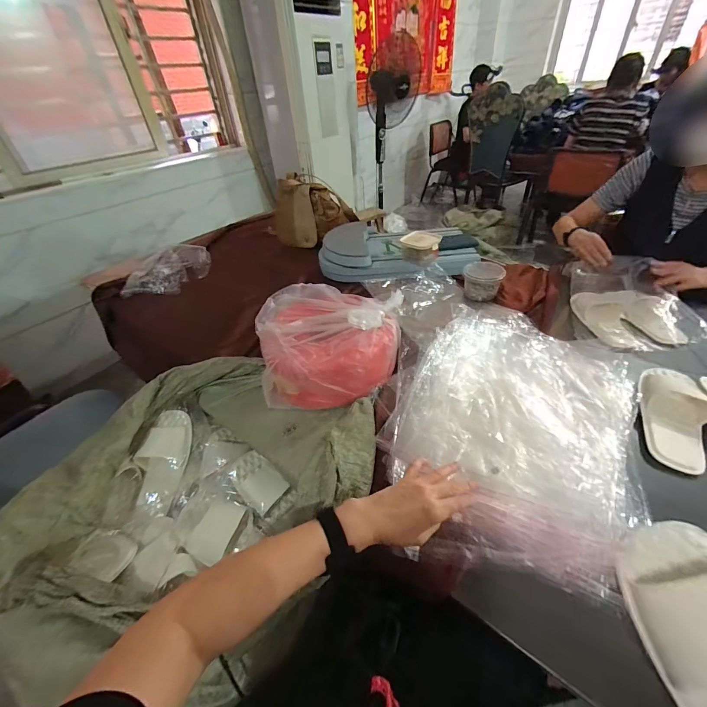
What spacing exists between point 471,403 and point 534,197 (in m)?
2.30

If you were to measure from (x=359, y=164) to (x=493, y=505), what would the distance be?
2520 millimetres

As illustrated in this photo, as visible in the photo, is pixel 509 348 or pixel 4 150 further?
pixel 4 150

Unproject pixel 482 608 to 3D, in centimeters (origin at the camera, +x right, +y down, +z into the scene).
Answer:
(18.0, 35.5, 45.4)

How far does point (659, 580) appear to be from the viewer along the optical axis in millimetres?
340

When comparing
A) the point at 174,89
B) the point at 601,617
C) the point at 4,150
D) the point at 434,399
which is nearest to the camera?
the point at 601,617

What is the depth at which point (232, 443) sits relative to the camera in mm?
708

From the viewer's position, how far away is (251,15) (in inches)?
62.30

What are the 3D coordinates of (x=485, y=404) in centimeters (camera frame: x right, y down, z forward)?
(24.0, 9.3, 59.1)

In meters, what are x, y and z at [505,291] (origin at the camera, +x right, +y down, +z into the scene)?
(0.436, -0.179, 0.936)

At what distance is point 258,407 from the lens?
75.7 cm

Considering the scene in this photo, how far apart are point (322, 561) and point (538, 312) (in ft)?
2.59

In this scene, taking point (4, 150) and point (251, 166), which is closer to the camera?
point (4, 150)

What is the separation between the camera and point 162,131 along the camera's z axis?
1.64 metres

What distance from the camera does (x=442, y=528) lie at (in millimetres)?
473

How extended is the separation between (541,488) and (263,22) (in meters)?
2.33

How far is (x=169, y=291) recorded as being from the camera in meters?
1.03

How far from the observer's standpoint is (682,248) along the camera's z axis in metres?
0.93

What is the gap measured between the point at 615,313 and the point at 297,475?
2.726 ft

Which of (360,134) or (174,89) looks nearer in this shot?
(174,89)

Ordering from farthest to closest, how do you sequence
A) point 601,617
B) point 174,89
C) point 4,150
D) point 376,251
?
point 174,89 → point 4,150 → point 376,251 → point 601,617

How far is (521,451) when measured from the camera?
1.708 feet

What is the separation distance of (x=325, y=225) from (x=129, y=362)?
88.5cm
